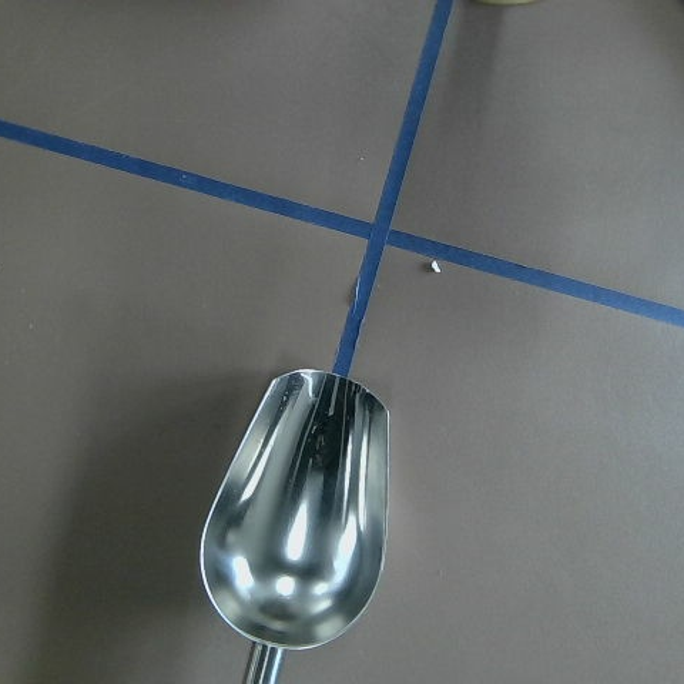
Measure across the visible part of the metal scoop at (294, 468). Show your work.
True span ~ 14.8 cm
Edge pixels: (294, 372), (294, 647)
Span in the image = 647 - 372 = 275 px
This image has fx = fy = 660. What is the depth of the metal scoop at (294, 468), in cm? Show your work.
Distance = focal length * true span / span in the image = 660 * 14.8 / 275 = 35.5 cm
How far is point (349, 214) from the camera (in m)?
0.403
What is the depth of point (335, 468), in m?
0.373
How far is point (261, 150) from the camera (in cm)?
40.3
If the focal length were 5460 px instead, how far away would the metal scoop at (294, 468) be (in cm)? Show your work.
Distance = focal length * true span / span in the image = 5460 * 14.8 / 275 = 293.8 cm
